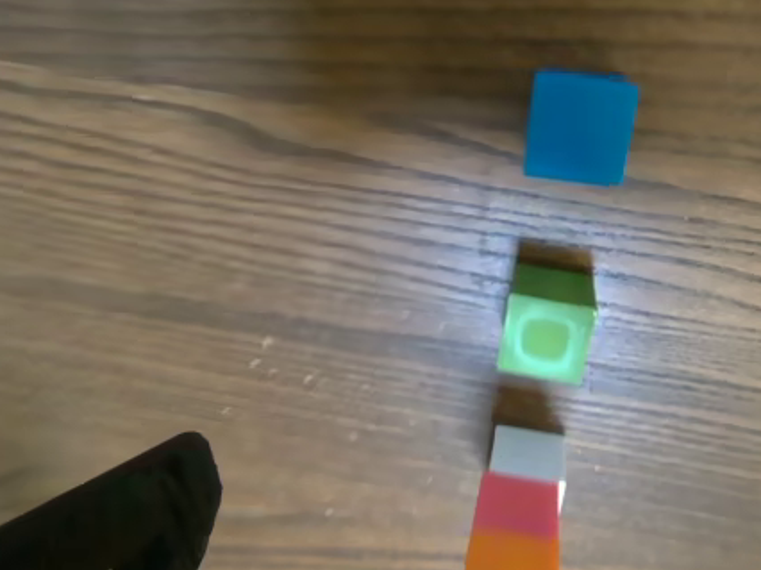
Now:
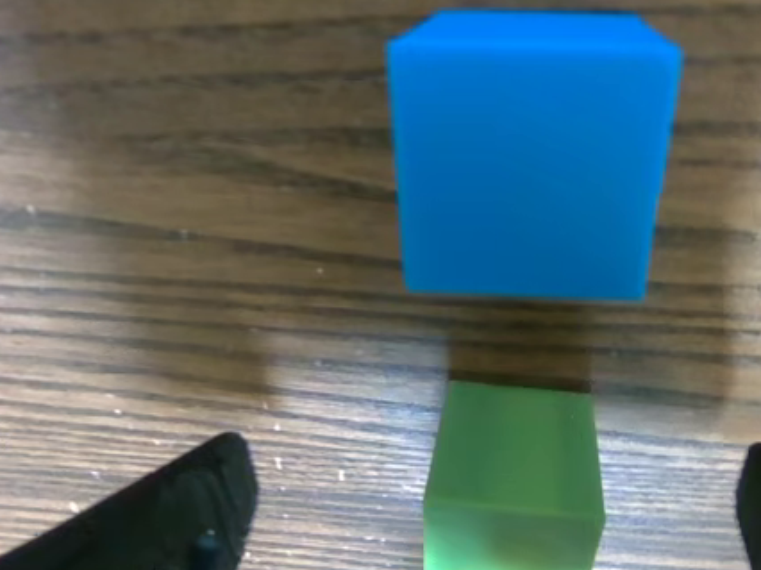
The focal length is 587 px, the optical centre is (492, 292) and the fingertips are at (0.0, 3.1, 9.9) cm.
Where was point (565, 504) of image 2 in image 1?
[579, 300]
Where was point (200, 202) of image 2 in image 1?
[407, 148]
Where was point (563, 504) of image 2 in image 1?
[578, 302]
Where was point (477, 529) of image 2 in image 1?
[534, 309]
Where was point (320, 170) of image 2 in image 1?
[470, 137]
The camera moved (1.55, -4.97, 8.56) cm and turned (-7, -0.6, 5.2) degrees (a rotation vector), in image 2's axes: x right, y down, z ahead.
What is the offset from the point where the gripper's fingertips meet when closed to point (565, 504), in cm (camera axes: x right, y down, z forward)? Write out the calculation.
Same point in image 1: (579, 300)
Lens distortion: small
Corrected for the turn = (579, 300) rotated by (7, 0.6, -5.2) degrees = (583, 220)
Shift in y = 220 − 504 = -284 px
Pixels from centre = 220 − 292 = -72 px
Depth = (focal length × move down − pixels from centre × move ahead) ÷ shift = (587 × (-4.97) − (-72) × 8.56) ÷ (-284) = (-2917.39 − (-616.32)) ÷ (-284) = -2301.07 ÷ (-284) = 8.1 cm
Right of the camera = (x − centre x) × depth ÷ focal length = (565 − 492) × 8.1 ÷ 587 = 1.0 cm
Down from the camera = (y − centre y) × depth ÷ focal length = (504 − 292) × 8.1 ÷ 587 = 2.9 cm
Offset = (right, down, depth) − fingertips = (1.0, 2.9, 8.1) − (0.0, 3.1, 9.9) = (1.0, -0.2, -1.8) cm
Would closing now pinch that exact spot? yes
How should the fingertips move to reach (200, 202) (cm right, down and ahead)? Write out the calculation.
Same point in image 1: (407, 148)
Lens distortion: small
Corrected for the turn = (407, 148) rotated by (7, 0.6, -5.2) degrees = (394, 78)
Shift in x = 394 − 200 = 194 px
Pixels from centre = 394 − 492 = -98 px
Depth = (focal length × move right − pixels from centre × move ahead) ÷ shift = (587 × 1.55 − (-98) × 8.56) ÷ 194 = (909.85 − (-838.88)) ÷ 194 = 1748.73 ÷ 194 = 9.0 cm
Right of the camera = (x − centre x) × depth ÷ focal length = (200 − 492) × 9.0 ÷ 587 = -4.5 cm
Down from the camera = (y − centre y) × depth ÷ focal length = (202 − 292) × 9.0 ÷ 587 = -1.4 cm
Offset = (right, down, depth) − fingertips = (-4.5, -1.4, 9.0) − (0.0, 3.1, 9.9) = (-4.5, -4.5, -0.9) cm
Would closing now pinch that exact spot? no
